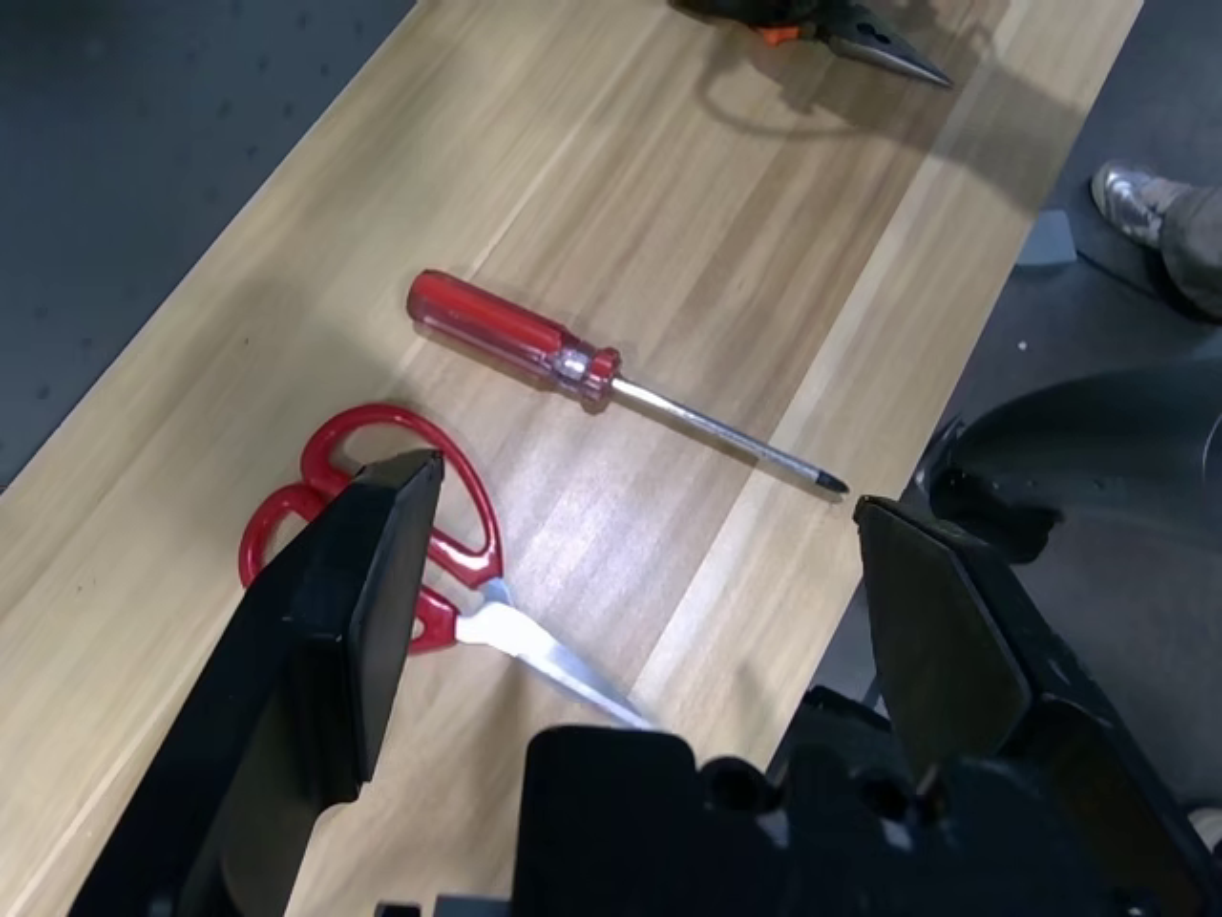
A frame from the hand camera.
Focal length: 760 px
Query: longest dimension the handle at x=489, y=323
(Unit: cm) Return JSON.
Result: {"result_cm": 8.7}
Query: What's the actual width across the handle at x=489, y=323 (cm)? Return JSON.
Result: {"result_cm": 2.0}
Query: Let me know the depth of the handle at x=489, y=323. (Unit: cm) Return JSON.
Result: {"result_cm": 28.4}
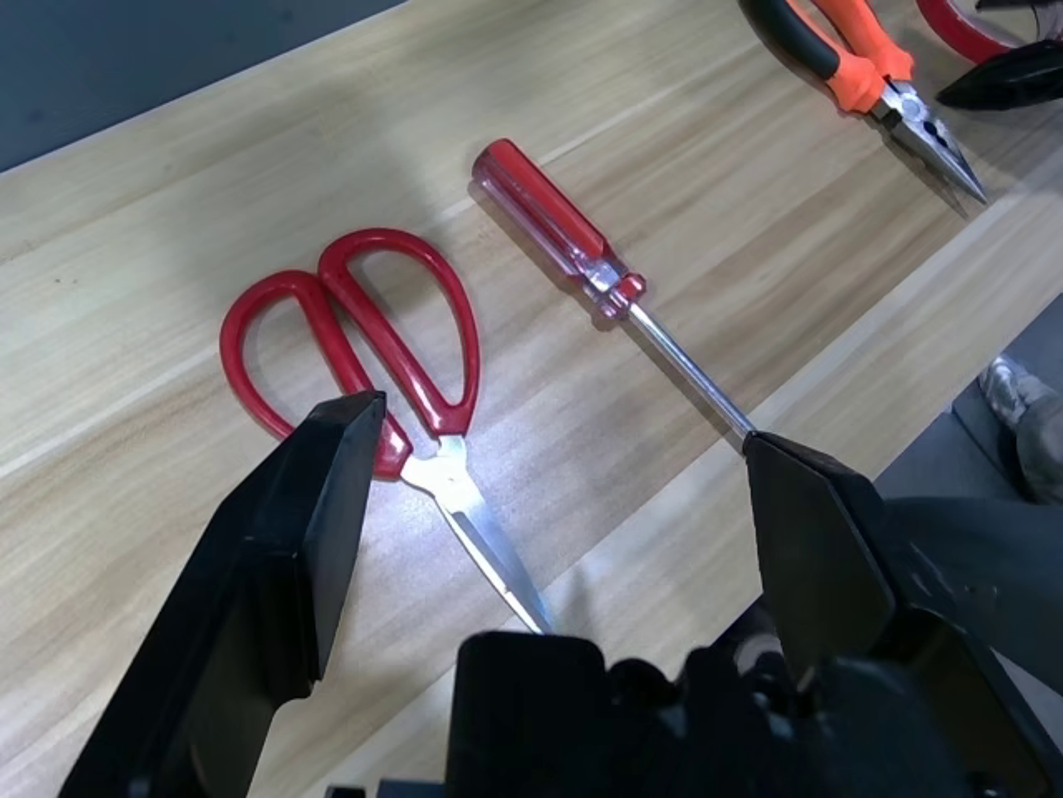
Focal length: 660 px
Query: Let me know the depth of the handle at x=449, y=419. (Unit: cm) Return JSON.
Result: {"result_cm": 23.1}
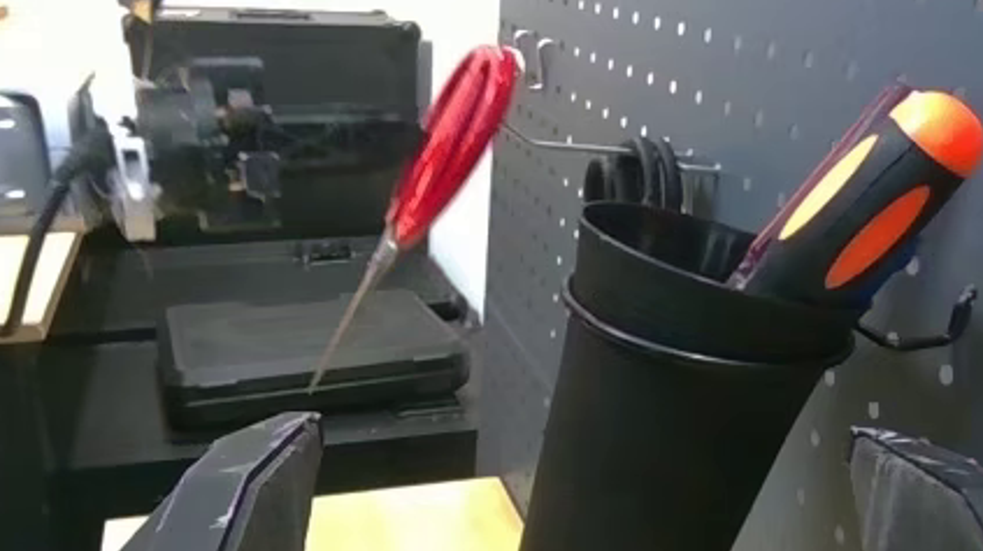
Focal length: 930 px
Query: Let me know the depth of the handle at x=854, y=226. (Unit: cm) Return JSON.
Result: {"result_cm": 21.8}
